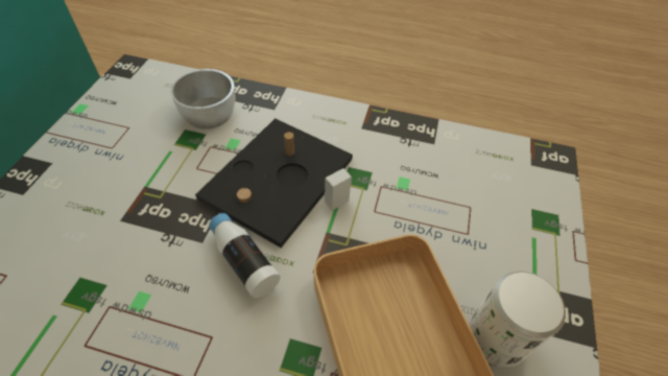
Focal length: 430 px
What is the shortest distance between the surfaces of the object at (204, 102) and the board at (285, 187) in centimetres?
6.6
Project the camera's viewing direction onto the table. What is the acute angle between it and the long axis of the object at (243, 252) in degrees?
41
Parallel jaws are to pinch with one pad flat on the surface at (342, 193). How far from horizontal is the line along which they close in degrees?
0
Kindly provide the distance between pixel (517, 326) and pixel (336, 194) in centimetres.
29.3
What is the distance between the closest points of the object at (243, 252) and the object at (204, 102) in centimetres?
19.7
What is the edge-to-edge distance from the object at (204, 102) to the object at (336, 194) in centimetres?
23.3
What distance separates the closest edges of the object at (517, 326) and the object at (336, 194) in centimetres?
23.7
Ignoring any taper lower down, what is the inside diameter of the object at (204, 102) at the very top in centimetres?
9.7
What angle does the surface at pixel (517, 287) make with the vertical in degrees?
90
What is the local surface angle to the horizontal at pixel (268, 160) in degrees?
0
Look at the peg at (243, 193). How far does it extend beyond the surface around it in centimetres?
0.8
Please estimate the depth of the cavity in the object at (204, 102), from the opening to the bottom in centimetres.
5.3
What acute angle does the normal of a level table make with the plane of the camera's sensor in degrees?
52
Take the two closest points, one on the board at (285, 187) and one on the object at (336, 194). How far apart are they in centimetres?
0.8
